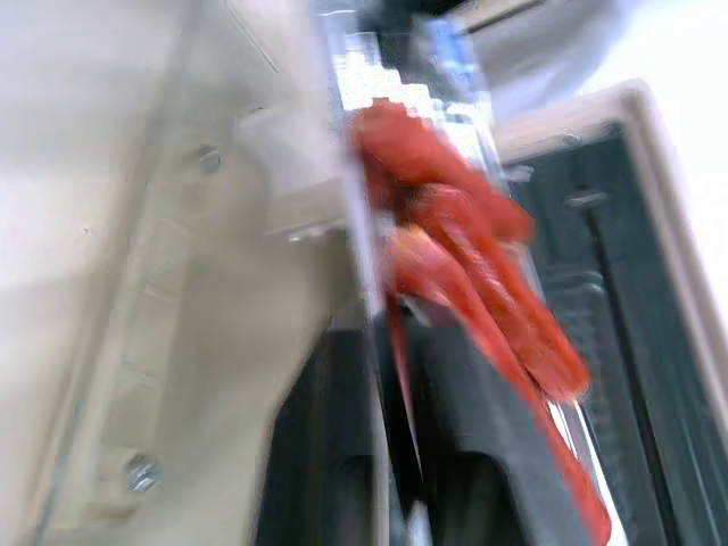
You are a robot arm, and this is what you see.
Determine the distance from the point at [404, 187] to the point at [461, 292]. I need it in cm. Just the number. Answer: 3.3
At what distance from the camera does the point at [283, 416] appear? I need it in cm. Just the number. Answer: 6.5
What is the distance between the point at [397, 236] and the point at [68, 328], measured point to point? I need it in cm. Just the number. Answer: 10.0
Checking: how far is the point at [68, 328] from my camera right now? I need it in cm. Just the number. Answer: 13.1
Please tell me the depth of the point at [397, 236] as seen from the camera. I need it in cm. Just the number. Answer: 11.7
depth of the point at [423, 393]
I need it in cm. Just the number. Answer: 6.7
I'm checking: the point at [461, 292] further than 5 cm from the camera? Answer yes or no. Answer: Yes.
